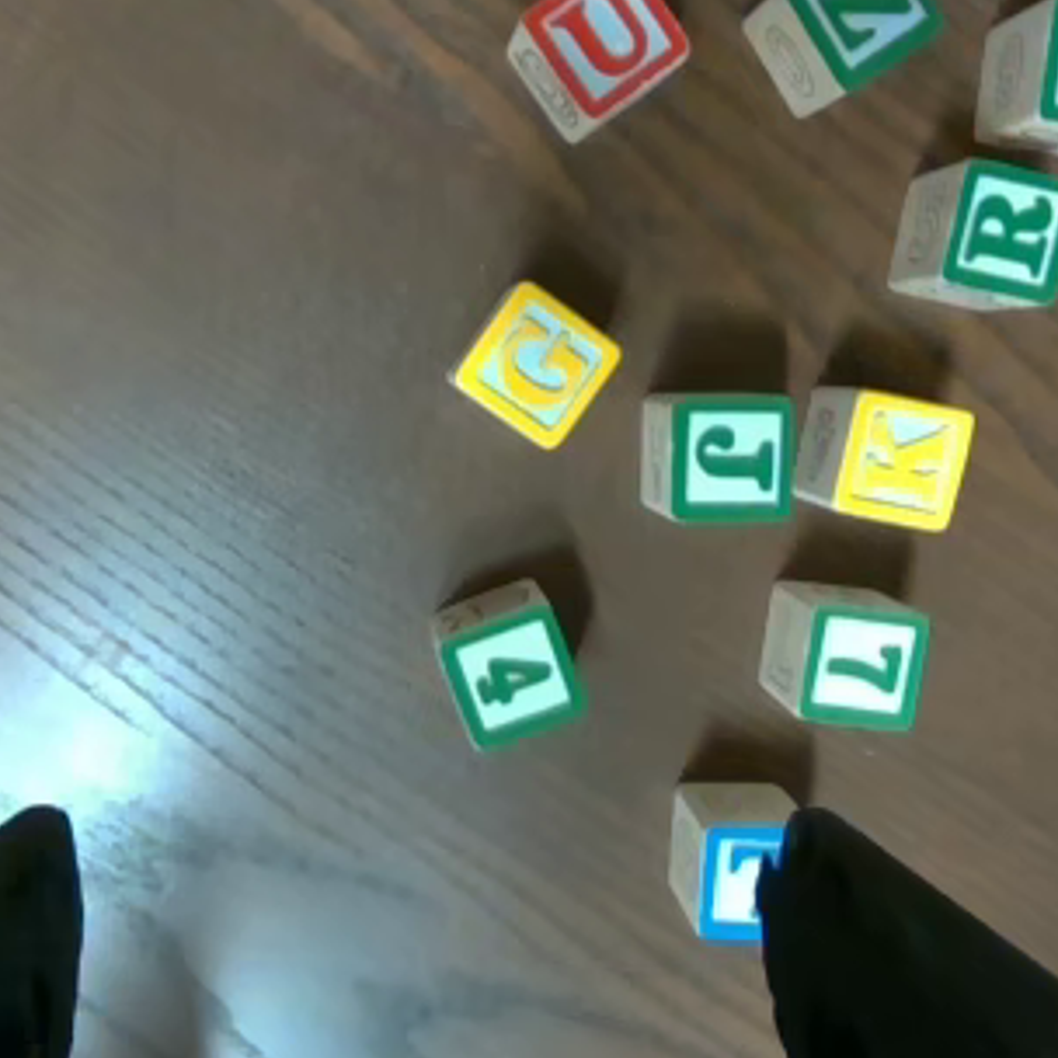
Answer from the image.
Q: Test: the yellow block at (534, 370) width greater than 60 millimeters?
A: no
